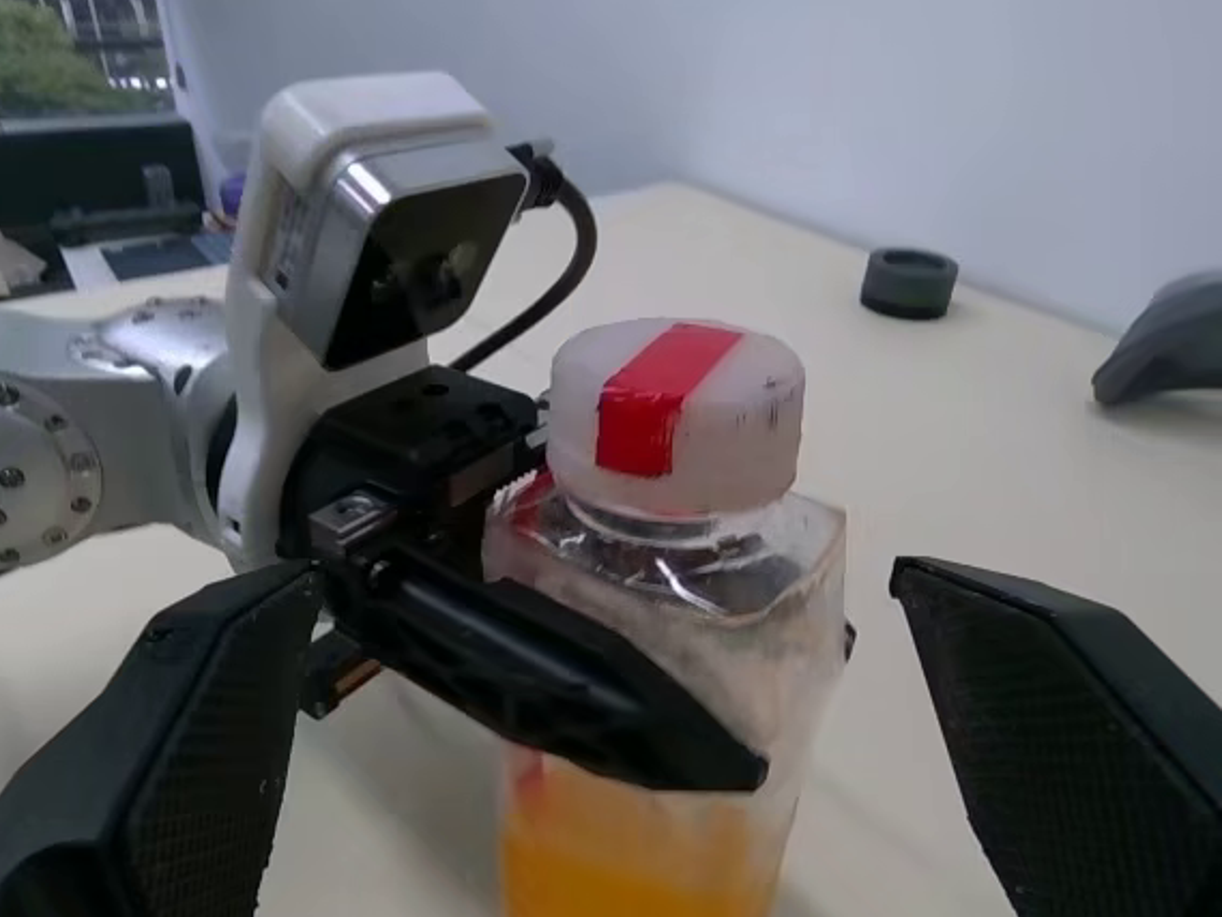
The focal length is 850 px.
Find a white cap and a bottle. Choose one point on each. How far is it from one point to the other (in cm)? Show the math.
White cap: at (675, 413), depth ≈ 11.3 cm
Bottle: at (660, 525), depth ≈ 12.4 cm
Gap across the image ≈ 1.5 cm
Depth gap = 12.4 - 11.3 = 1.1 cm
Distance = √(gap across the image² + depth gap²) = √(1.5² + 1.1²) = 1.9 cm
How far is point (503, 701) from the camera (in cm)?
12.8
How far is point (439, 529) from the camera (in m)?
0.16
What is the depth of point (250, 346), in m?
0.16
